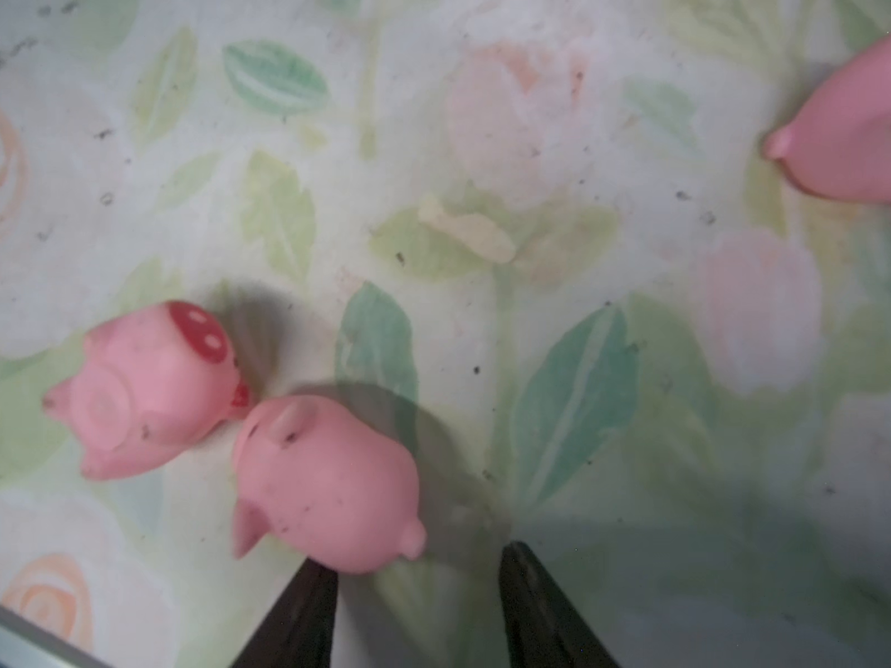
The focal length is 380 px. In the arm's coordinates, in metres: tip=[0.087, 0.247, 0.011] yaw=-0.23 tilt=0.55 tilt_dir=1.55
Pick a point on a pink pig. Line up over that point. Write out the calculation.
Pink pig: at (156, 386)
Where the gripper would land: (411, 553)
Offset right in the picture ~ -0.051 m
Offset up in the picture ~ 0.041 m
Picture right, in the arm's axes = (cos(yaw), sin(yaw)) = (cos(-0.23), sin(-0.23)) = (0.974, -0.228)
Picture up, in the arm's axes = (-sin(yaw), cos(yaw)) = (0.228, 0.974)
Move = offset right * picture right + offset up * picture up = -0.051 * (0.974, -0.228) + 0.041 * (0.228, 0.974) = (-0.040, 0.052) m
New position = tip + move = (0.087, 0.247) + (-0.040, 0.052) = (0.047, 0.299) m
Length of the move = sqrt((-0.040)**2 + 0.052**2) = 0.066 m
Lined up before the move (within 0.02 m)? 0.066 >= 0.02, so no
